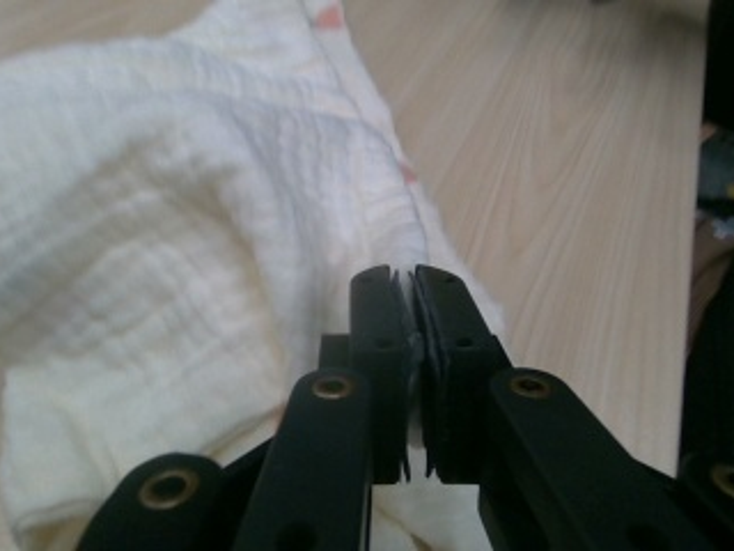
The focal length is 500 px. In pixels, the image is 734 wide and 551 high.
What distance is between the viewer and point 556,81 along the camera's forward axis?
0.26 metres

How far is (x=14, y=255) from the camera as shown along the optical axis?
101mm

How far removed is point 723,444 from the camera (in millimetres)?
235

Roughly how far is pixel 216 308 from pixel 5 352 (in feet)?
0.15

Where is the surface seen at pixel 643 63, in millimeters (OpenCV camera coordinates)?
(160, -123, 291)

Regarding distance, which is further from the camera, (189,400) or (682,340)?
(682,340)

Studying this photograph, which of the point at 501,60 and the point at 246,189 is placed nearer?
the point at 246,189

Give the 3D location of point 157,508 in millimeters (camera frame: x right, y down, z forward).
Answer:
(-22, 25, 52)

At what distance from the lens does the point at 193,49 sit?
0.18m

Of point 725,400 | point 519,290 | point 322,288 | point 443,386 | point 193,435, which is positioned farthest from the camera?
point 725,400

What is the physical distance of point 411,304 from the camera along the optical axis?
105 mm

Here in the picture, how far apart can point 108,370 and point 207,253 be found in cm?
3.5

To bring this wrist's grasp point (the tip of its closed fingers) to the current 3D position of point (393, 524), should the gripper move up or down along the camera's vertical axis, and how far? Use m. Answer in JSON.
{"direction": "down", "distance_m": 0.043}

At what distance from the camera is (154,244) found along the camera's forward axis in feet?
0.38

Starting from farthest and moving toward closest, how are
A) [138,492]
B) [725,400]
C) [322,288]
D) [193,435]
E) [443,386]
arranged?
[725,400], [322,288], [193,435], [443,386], [138,492]

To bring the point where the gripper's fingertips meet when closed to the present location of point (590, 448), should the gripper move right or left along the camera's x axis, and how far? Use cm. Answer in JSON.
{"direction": "right", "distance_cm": 1.9}

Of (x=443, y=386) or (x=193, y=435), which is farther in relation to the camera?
(x=193, y=435)

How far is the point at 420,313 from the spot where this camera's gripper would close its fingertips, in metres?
0.02

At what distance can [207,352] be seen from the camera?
0.11 meters

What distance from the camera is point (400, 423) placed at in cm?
7.8

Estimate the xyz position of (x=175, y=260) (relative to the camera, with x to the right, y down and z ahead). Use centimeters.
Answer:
(-4.6, -0.4, 11.7)

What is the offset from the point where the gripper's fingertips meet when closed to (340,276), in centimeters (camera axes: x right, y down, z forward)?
(-1.4, -0.7, 2.1)

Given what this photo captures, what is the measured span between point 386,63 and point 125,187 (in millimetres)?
156

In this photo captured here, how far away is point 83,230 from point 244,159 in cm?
4.0

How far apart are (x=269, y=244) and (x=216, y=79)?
92mm

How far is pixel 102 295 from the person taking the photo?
11.1 cm

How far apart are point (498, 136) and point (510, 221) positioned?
4.8 centimetres
